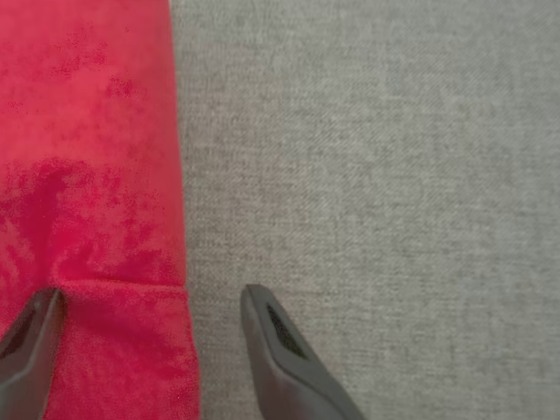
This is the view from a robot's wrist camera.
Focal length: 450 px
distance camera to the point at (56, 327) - 9.1 cm.
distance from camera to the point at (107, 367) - 9.8 cm.
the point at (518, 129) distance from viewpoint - 14.4 cm.
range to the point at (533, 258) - 13.0 cm.
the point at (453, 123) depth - 14.2 cm.
